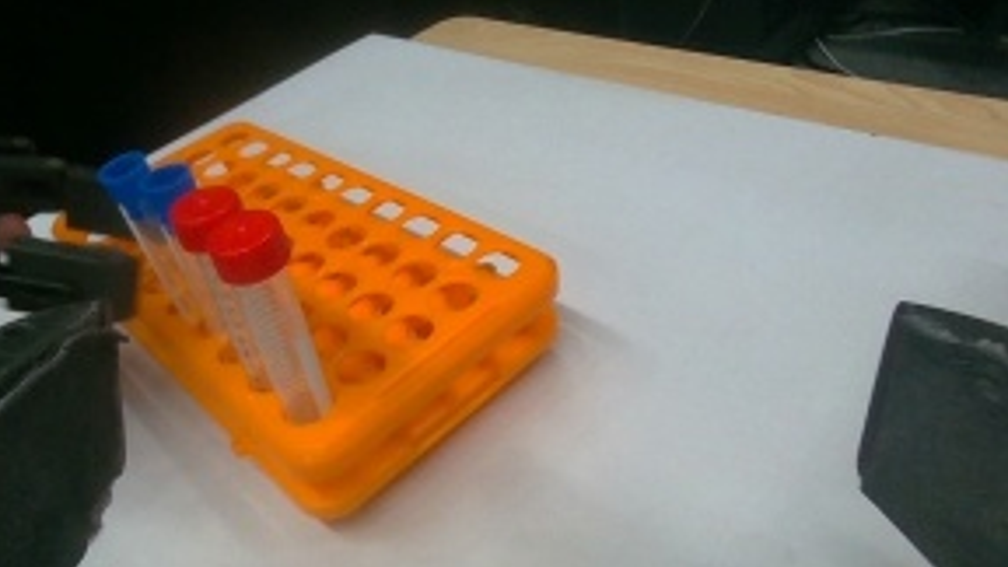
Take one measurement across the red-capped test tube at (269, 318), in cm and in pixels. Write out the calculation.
Physical span ≈ 1.7 cm
Endpoints: (245, 330), (298, 305)
Span in pixels = √((298 - 245)² + (330 - 305)²) = 59 px
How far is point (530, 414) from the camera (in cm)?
29.1
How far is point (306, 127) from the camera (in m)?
0.528
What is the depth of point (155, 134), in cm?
113.3
